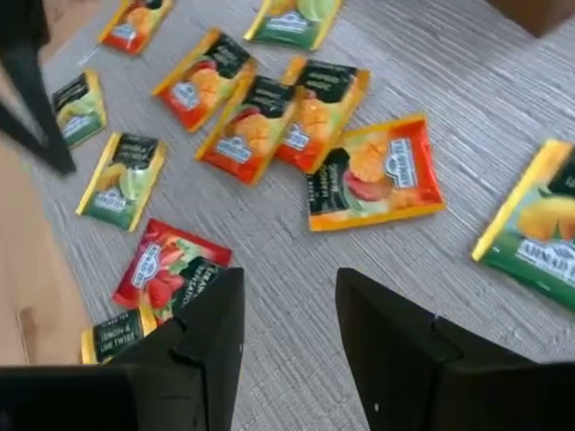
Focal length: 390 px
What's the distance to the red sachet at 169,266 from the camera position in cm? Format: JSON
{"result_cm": 26.8}
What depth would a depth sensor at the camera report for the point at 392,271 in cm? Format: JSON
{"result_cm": 22.1}
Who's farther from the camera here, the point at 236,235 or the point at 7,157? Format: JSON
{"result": "point at 7,157"}
